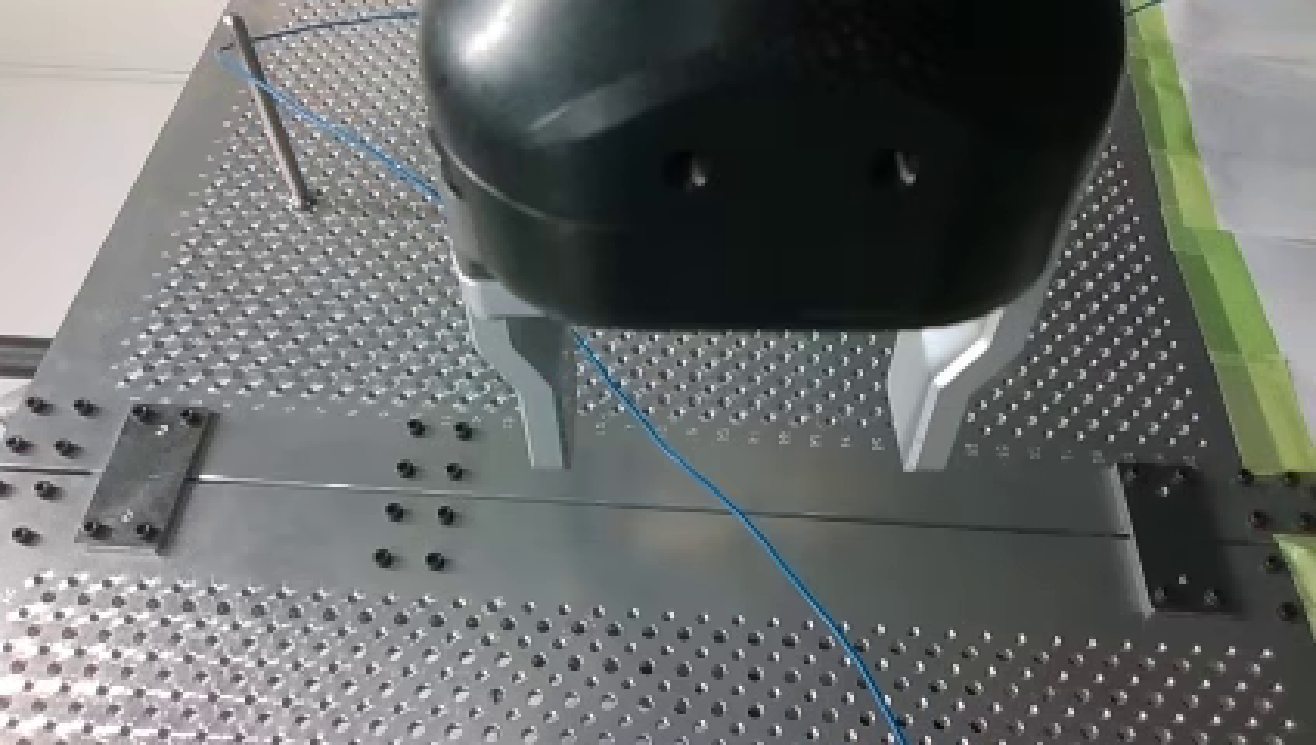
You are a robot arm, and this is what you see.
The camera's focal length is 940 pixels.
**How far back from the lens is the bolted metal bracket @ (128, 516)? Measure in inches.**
Approximately 21.9 in

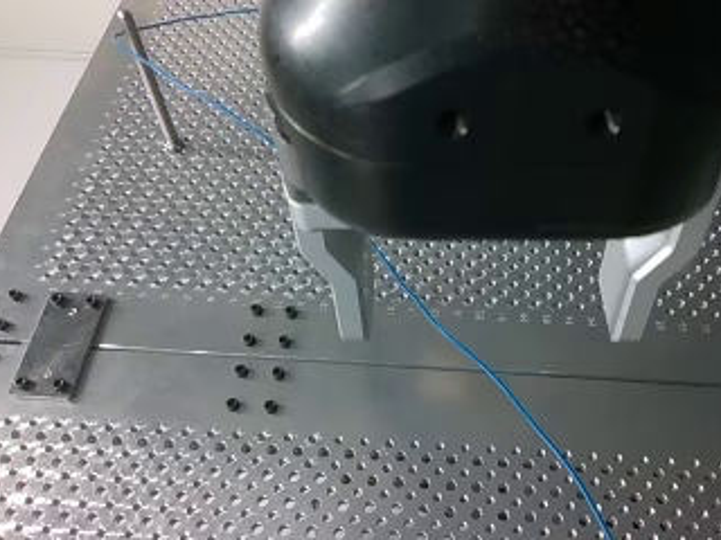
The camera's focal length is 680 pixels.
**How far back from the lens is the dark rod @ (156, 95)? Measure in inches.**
Approximately 25.6 in

